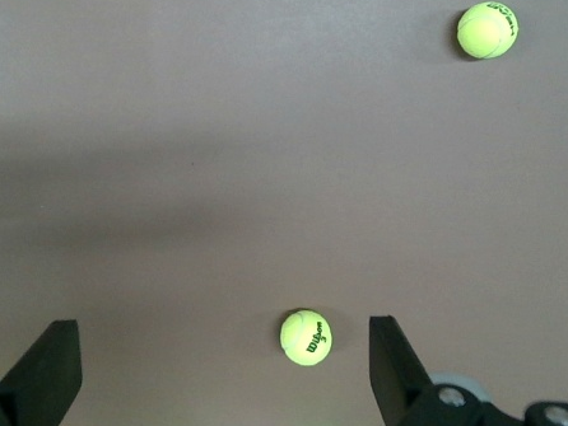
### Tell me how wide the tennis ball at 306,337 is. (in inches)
approximately 2.8 inches

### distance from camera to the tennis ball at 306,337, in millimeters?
approximately 633 millimeters

